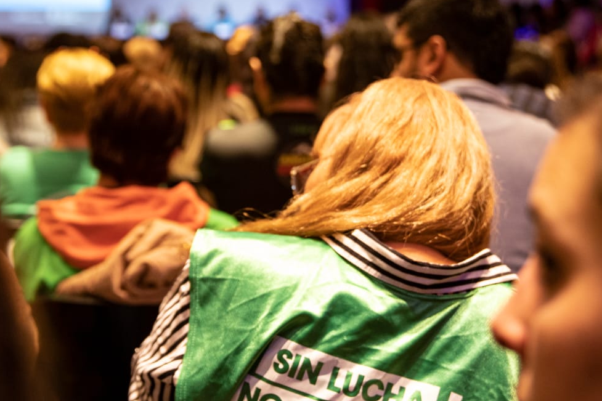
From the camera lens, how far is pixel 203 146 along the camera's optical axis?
319cm

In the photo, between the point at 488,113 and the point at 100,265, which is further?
the point at 488,113

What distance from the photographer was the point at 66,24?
1497cm

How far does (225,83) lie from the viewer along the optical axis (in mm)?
4042

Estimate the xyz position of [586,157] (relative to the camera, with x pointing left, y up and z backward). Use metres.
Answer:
(-0.18, 0.03, -0.53)

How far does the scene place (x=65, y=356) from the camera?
1843 millimetres

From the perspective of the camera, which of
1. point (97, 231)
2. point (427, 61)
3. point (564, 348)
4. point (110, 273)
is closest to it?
point (564, 348)

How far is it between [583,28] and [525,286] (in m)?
7.64

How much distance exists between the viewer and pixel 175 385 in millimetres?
1225

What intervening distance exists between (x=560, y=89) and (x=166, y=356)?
3643 millimetres

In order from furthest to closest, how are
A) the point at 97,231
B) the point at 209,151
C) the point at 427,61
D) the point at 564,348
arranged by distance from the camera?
the point at 209,151
the point at 427,61
the point at 97,231
the point at 564,348

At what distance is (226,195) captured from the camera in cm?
318

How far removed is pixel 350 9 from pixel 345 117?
1592 cm

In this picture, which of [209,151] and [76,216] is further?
[209,151]

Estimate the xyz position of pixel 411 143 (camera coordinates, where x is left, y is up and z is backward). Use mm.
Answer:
(-173, 88, -1317)

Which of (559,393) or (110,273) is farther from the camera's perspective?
(110,273)

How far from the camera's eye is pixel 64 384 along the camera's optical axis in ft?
6.29

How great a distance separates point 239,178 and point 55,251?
3.60 feet

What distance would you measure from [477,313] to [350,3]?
16287 millimetres

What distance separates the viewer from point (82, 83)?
9.39ft

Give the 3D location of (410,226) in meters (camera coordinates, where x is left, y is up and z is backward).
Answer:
(-0.16, -0.04, -1.26)

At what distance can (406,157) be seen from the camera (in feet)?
4.29

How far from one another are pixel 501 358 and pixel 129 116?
135 cm
